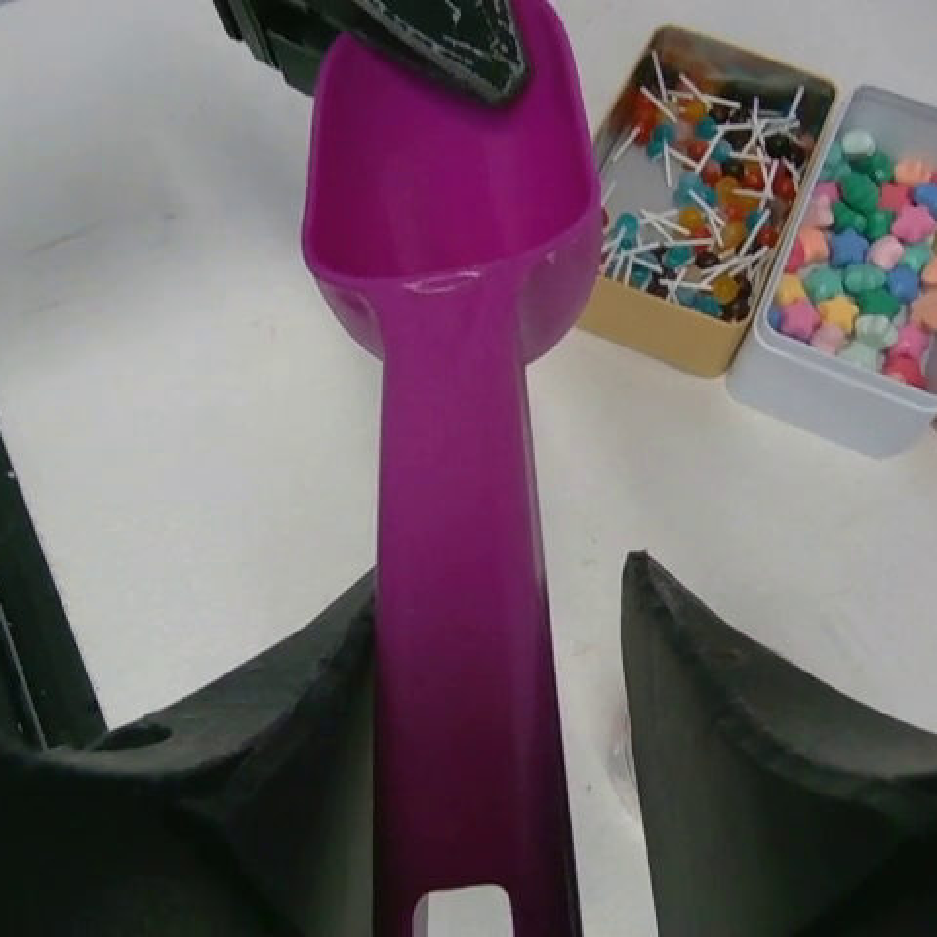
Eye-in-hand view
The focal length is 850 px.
Input: How far apart are the fingertips and the purple scoop (centimetres)? Number only.
Output: 9.5
